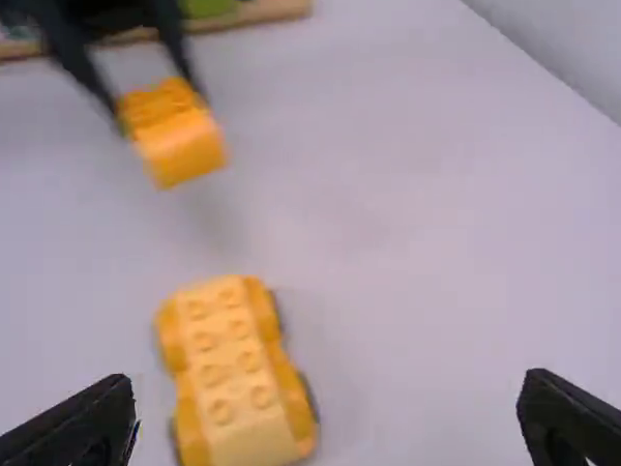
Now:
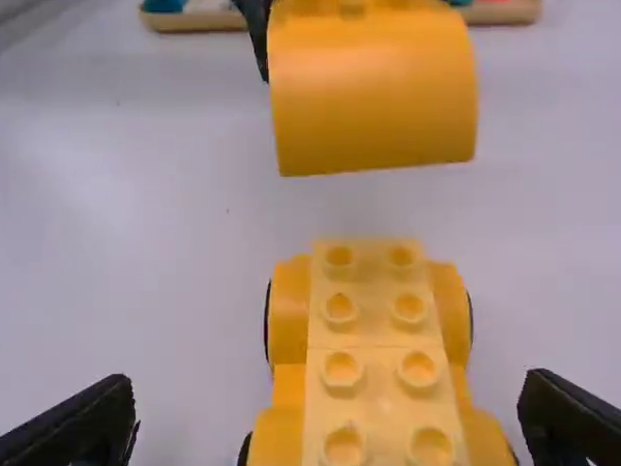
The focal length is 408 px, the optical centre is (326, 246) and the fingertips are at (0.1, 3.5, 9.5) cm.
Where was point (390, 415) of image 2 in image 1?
[238, 387]
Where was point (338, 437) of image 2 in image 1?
[215, 407]
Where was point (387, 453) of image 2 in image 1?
[241, 404]
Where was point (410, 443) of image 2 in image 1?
[250, 396]
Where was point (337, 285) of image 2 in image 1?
[196, 325]
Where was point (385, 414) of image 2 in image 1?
[235, 387]
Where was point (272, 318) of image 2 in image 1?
[164, 348]
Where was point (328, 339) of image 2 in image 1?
[198, 359]
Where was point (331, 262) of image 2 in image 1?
[189, 311]
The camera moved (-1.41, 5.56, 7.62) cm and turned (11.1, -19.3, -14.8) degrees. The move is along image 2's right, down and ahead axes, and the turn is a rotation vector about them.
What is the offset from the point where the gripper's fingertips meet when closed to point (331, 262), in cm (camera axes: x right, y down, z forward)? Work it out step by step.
Same point in image 1: (189, 311)
Lens distortion: small
Without the rotation = (189, 311) rotated by (-11.1, 19.3, 14.8) degrees = (306, 369)
Shift in y = 369 - 262 = 107 px
Pixels from centre = 369 - 246 = 123 px
Depth = (focal length * move down - pixels from centre * move ahead) / shift = (408 * 5.56 - 123 * 7.62) / 107 = (2268.48 - 937.26) / 107 = 1331.22 / 107 = 12.4 cm
Right of the camera = (x - centre x) * depth / focal length = (331 - 326) * 12.4 / 408 = 0.2 cm
Down from the camera = (y - centre y) * depth / focal length = (262 - 246) * 12.4 / 408 = 0.5 cm
From the fingertips = (right, down, depth) - fingertips = (0.2, 0.5, 12.4) - (0.1, 3.5, 9.5) = (0.1, -3.0, 2.9) cm
Between the fingers? no
